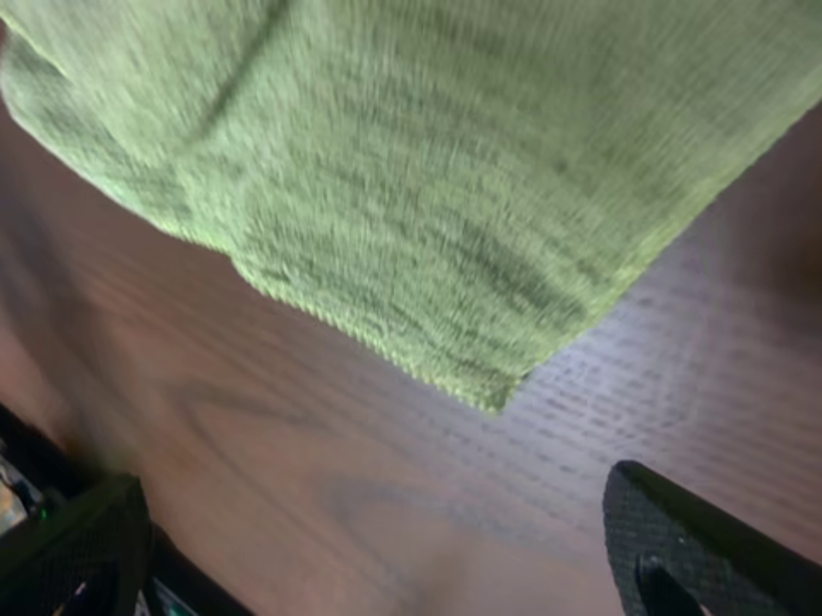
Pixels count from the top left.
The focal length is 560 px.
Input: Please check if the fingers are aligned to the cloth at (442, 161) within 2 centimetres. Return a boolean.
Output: false
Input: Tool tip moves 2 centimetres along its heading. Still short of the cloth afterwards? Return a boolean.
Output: true
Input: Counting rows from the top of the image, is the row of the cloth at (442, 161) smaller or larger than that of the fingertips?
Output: smaller
